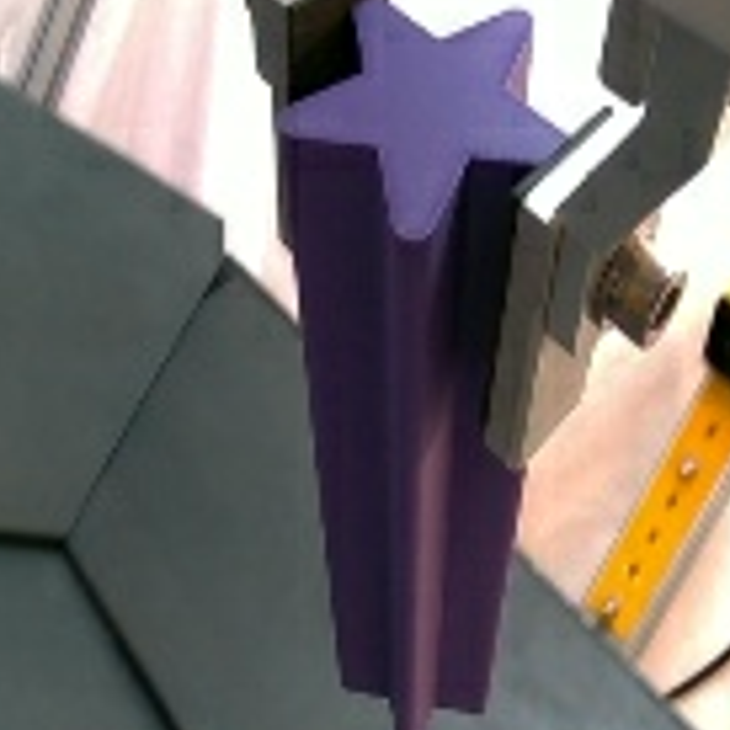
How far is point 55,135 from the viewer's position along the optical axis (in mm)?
539

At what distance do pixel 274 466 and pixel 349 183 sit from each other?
412mm

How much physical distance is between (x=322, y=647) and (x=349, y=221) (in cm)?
35.5

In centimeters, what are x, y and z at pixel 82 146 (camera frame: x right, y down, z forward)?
(-18.3, -10.6, 55.5)

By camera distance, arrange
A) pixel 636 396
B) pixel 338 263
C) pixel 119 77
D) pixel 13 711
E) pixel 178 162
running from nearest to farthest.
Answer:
1. pixel 338 263
2. pixel 13 711
3. pixel 636 396
4. pixel 178 162
5. pixel 119 77

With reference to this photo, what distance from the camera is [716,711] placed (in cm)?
50.6

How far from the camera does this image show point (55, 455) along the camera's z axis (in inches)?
19.88

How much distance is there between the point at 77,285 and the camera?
536mm

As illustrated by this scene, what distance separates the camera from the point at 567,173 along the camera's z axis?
4.33 inches

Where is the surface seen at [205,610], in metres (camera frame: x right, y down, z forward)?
(-0.091, 0.105, 0.470)

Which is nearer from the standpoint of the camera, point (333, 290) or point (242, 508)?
point (333, 290)

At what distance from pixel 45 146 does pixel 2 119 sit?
0.029 meters

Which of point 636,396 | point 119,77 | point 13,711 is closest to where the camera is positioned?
point 13,711

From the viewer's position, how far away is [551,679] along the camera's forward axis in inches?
17.34

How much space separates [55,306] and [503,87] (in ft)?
1.451

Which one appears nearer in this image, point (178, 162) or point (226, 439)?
point (226, 439)

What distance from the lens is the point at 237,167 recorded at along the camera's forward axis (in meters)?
0.822

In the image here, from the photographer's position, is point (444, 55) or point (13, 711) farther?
point (13, 711)

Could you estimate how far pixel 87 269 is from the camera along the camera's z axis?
0.544 meters

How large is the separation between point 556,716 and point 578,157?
36.2 centimetres

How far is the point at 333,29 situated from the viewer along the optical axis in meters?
0.140

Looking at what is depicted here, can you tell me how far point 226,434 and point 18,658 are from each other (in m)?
0.177

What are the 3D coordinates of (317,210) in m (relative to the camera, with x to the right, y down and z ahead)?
(-0.007, -0.017, 0.127)
